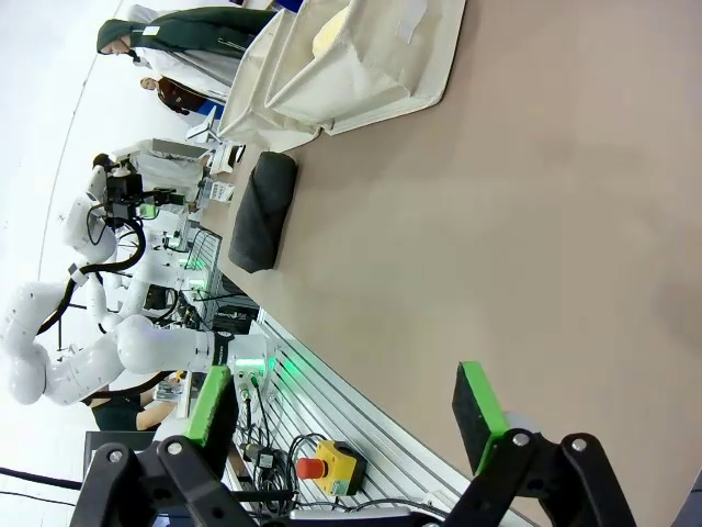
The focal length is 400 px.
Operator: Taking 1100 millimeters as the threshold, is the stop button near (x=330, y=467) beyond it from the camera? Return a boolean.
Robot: false
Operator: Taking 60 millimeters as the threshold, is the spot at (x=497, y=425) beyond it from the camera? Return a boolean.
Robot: true
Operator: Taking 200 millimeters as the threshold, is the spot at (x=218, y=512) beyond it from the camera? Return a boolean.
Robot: false
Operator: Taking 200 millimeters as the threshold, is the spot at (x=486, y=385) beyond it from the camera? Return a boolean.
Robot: false
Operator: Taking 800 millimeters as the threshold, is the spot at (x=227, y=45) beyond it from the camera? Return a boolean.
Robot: true
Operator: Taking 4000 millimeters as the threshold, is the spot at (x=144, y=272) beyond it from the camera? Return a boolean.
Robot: false
